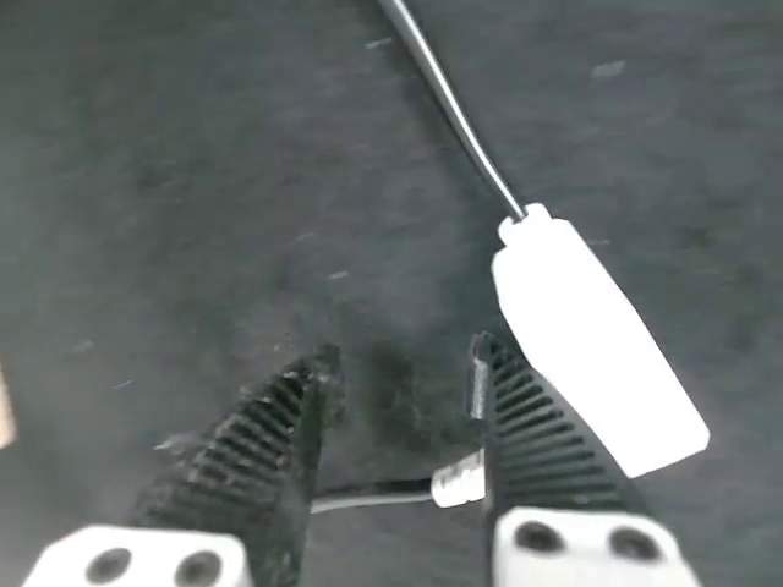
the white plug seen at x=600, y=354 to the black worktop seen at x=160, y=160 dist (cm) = 10.6
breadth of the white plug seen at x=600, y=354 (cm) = 2.3
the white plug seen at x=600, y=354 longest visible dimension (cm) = 6.3
